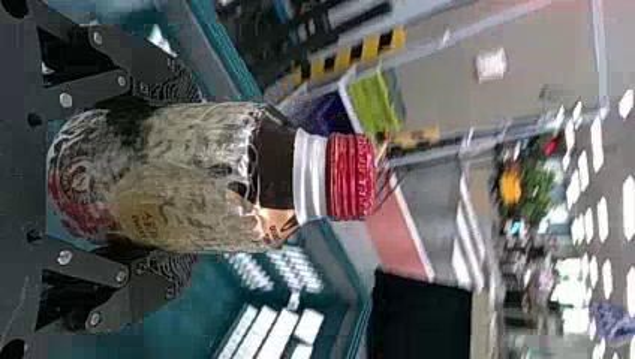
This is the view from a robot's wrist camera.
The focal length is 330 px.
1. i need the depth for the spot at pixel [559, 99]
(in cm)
Close to 167.1 cm.
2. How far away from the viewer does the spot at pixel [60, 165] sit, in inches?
Close to 5.7 in.
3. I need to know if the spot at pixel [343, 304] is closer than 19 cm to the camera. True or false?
false
